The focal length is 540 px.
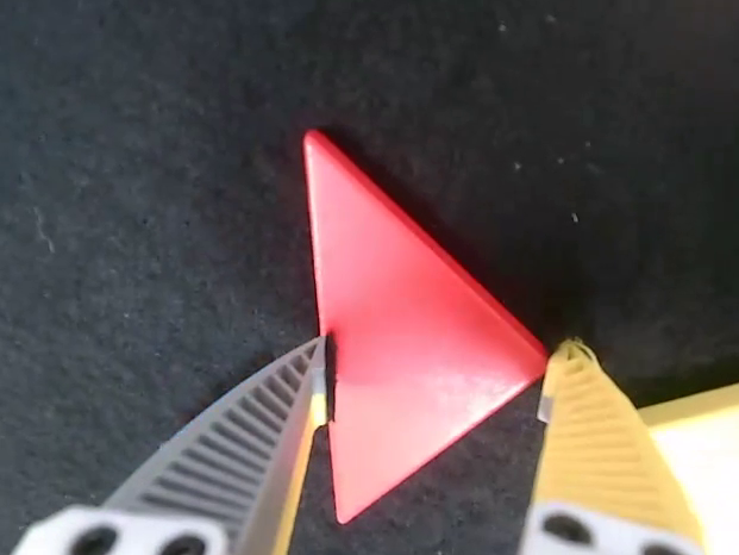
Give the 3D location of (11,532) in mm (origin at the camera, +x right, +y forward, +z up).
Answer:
(-123, 183, -88)

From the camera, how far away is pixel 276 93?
0.385 ft

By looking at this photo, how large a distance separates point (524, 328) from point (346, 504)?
0.07 meters

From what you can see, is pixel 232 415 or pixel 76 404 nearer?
pixel 232 415

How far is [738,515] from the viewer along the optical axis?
0.12 metres

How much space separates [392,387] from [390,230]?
3.7 cm

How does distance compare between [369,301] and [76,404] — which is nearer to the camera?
[369,301]

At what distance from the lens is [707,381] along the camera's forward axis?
122 mm

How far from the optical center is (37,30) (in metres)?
0.12

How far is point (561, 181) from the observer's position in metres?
0.11

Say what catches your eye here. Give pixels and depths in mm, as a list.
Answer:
- red triangle [406,350]: 123 mm

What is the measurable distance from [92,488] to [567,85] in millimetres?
174

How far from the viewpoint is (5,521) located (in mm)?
180

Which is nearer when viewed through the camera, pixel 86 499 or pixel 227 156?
pixel 227 156

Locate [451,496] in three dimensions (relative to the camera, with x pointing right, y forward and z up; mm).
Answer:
(22, 142, -57)

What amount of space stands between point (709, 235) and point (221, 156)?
0.11 m

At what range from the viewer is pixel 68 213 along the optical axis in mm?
136

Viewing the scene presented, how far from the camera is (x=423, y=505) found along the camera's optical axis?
0.475 feet
